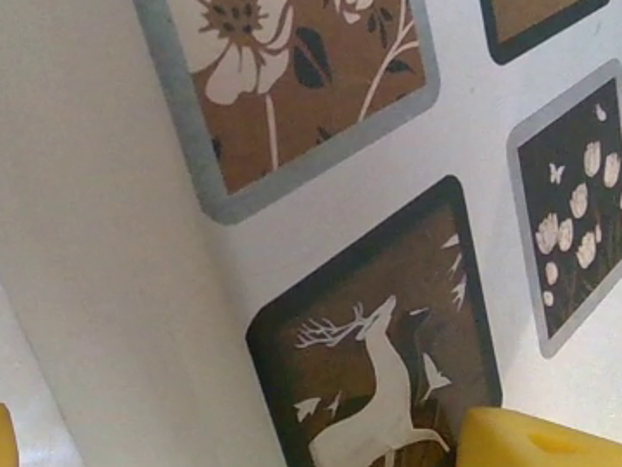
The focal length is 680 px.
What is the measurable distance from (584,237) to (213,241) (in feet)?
0.248

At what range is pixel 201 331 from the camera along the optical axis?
7.1 centimetres

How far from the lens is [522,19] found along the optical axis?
0.098 m

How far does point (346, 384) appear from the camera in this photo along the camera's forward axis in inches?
3.17

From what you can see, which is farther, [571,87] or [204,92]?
[571,87]

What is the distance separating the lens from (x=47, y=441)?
0.468ft

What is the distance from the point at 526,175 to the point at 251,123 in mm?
52

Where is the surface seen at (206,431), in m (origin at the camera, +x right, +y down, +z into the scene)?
(-0.012, 0.023, 0.079)

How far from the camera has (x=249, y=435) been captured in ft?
0.246

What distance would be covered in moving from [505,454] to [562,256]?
41 millimetres

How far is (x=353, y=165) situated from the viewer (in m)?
0.077

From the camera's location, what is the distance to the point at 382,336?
0.276ft

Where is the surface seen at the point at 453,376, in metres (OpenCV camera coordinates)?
(0.019, 0.019, 0.095)

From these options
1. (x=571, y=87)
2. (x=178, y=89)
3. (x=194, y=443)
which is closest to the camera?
(x=178, y=89)

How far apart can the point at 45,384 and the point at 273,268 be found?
9.1 cm

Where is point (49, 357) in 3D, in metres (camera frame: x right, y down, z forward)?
(-0.050, 0.024, 0.126)

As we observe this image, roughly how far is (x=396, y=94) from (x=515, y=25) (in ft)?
0.090

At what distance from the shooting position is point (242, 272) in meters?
0.068

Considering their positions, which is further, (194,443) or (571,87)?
(571,87)

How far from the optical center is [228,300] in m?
0.068

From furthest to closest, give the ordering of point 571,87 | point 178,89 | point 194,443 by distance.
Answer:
point 571,87
point 194,443
point 178,89

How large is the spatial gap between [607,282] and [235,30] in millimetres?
90
